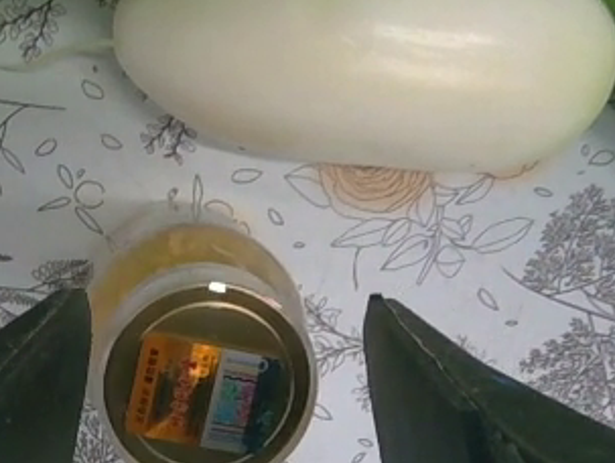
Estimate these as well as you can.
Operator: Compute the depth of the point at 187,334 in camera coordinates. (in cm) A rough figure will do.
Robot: About 13 cm
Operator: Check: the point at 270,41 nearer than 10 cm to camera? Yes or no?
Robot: No
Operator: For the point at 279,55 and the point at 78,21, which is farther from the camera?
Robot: The point at 78,21
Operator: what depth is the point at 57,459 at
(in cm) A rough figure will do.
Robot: About 12 cm
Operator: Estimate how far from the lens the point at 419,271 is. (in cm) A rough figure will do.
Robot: About 25 cm
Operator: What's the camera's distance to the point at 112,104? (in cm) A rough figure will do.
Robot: About 22 cm
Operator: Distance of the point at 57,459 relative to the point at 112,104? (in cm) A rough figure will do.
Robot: About 12 cm
